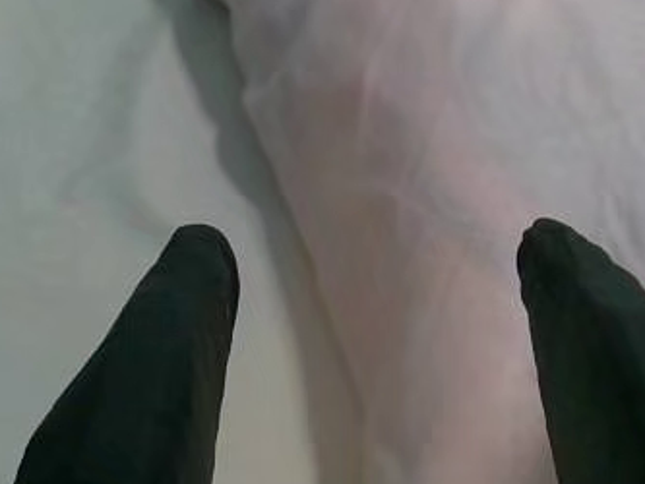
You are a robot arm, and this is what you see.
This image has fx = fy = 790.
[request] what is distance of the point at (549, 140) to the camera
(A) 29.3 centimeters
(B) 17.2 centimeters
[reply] A
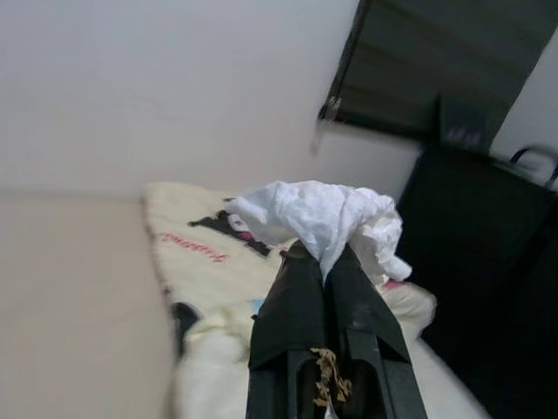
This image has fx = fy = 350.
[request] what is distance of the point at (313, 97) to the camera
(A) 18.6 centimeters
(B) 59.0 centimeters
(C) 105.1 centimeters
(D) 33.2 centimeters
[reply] C
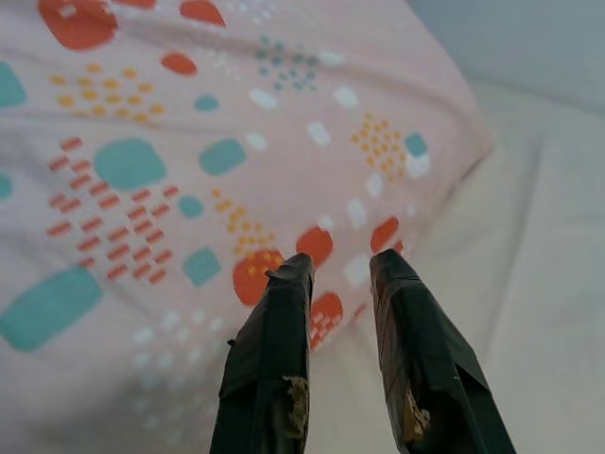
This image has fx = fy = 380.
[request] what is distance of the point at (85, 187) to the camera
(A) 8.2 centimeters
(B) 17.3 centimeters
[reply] B
